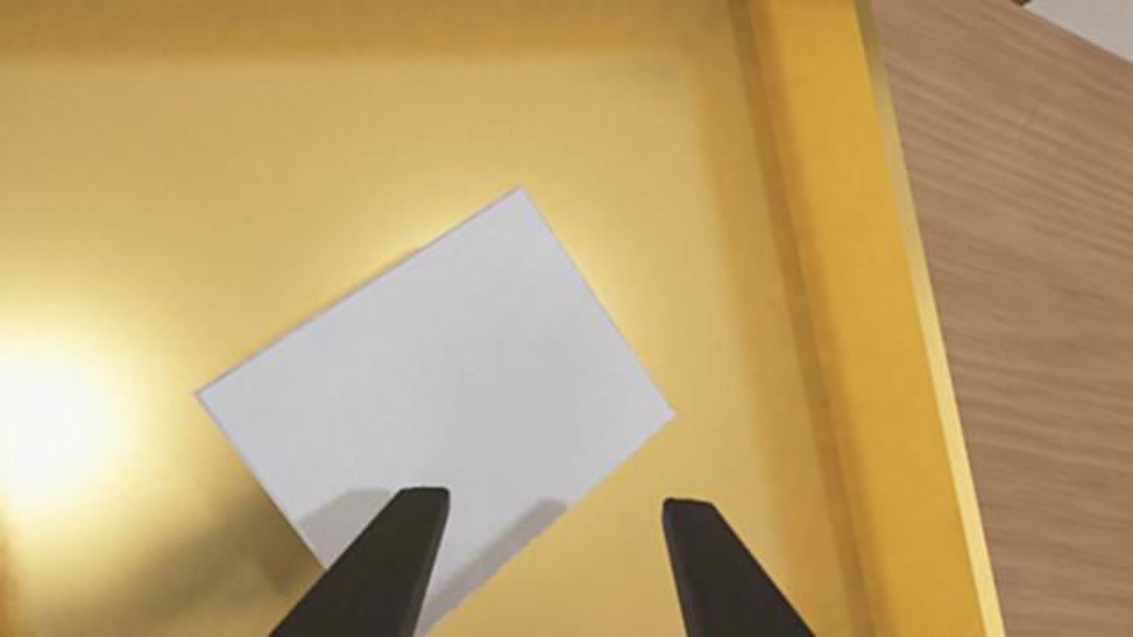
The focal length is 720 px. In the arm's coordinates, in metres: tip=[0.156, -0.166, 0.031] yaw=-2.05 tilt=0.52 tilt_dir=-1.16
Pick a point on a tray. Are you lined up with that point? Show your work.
Tray: pixel (376, 147)
Spot straight below the gripper: (507, 488)
Error right in the picture ≈ -0.024 m
Error up in the picture ≈ 0.077 m
Picture right, in the arm's axes = (cos(yaw), sin(yaw)) = (cos(-2.05), sin(-2.05)) = (-0.461, -0.887)
Picture up, in the arm's axes = (-sin(yaw), cos(yaw)) = (0.887, -0.461)
Move = error right × picture right + error up × picture up = -0.024 × (-0.461, -0.887) + 0.077 × (0.887, -0.461) = (0.079, -0.014) m
Goal = tip + move = (0.156, -0.166) + (0.079, -0.014) = (0.235, -0.180) m
Length of the move = √(0.079² + (-0.014)²) = 0.080 m
Lined up (within 0.02 m)? 0.080 ≥ 0.02, so no
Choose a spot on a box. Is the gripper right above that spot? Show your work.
Box: pixel (447, 399)
Spot straight below the gripper: (507, 488)
Error right in the picture ≈ -0.012 m
Error up in the picture ≈ 0.015 m
Picture right, in the arm's axes = (cos(yaw), sin(yaw)) = (cos(-2.05), sin(-2.05)) = (-0.461, -0.887)
Picture up, in the arm's axes = (-sin(yaw), cos(yaw)) = (0.887, -0.461)
Move = error right × picture right + error up × picture up = -0.012 × (-0.461, -0.887) + 0.015 × (0.887, -0.461) = (0.019, 0.004) m
Goal = tip + move = (0.156, -0.166) + (0.019, 0.004) = (0.175, -0.162) m
Length of the move = √(0.019² + 0.004²) = 0.019 m
Lined up (within 0.02 m)? 0.019 < 0.02, so yes
